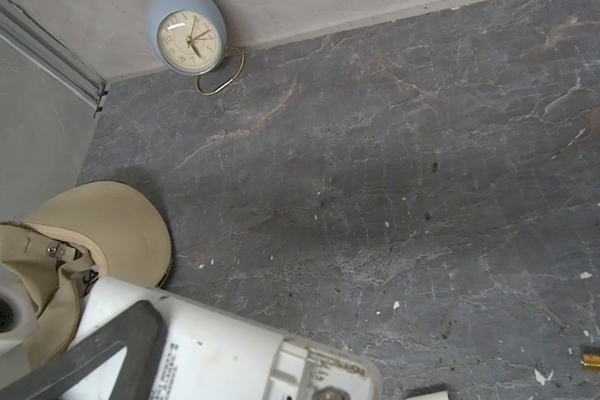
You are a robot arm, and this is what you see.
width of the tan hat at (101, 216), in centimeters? 8.9 cm
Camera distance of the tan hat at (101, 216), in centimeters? 42.6 cm
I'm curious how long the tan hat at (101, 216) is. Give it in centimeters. 15.4 cm
